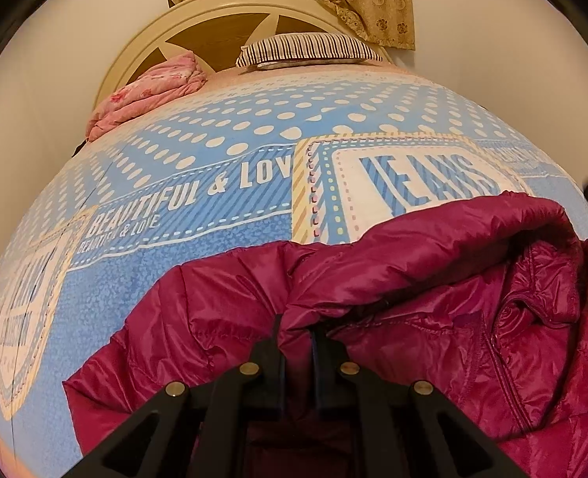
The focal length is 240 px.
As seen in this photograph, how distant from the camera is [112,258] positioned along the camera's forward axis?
192mm

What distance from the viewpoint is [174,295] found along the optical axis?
0.397 feet

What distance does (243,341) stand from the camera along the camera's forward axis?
0.344 ft

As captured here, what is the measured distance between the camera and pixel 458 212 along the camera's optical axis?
0.11 m

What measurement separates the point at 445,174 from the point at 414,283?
0.664 feet

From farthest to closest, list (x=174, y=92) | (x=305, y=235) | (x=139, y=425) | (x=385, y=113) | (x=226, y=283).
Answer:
(x=174, y=92), (x=385, y=113), (x=305, y=235), (x=226, y=283), (x=139, y=425)

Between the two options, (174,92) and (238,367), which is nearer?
(238,367)

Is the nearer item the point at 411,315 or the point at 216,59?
the point at 411,315

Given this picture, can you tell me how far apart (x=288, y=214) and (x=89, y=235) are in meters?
0.26

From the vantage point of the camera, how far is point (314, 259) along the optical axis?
12.4 centimetres

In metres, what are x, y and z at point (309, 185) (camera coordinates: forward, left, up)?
(0.228, -0.014, 0.052)

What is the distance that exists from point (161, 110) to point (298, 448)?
0.90 meters

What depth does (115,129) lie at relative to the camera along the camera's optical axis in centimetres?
66.6

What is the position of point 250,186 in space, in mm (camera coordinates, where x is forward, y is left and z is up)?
(238, 44, 53)

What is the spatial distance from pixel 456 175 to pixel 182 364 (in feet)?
1.01

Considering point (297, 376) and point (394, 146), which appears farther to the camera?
point (394, 146)

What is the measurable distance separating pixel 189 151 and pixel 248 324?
1.030ft

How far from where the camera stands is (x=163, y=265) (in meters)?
0.18

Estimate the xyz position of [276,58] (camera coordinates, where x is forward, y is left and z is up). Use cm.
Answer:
(83.0, 7.6, 78.5)

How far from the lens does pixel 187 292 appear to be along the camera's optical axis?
0.402 ft

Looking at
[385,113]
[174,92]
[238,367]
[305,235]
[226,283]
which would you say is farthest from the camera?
[174,92]

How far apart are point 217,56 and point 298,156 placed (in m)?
1.24

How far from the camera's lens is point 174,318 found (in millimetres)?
112
